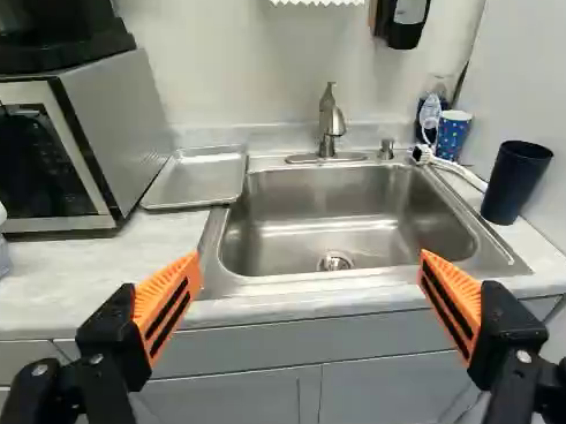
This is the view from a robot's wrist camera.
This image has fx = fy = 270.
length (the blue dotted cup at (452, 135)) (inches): 5.5
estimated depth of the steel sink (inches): 31.7
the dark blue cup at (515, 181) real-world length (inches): 7.1
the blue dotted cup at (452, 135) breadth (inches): 3.2
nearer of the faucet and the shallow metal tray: faucet
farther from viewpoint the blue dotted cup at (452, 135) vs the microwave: blue dotted cup
